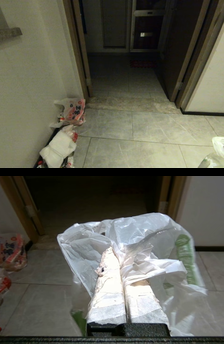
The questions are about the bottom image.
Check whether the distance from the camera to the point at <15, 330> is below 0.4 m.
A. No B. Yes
A. No
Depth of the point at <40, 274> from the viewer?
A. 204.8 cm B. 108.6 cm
B. 108.6 cm
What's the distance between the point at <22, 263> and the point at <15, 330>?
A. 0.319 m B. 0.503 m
B. 0.503 m
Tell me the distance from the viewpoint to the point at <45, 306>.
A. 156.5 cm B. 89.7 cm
B. 89.7 cm
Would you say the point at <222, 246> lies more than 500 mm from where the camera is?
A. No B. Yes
B. Yes
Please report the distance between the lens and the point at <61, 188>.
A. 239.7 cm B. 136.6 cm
A. 239.7 cm
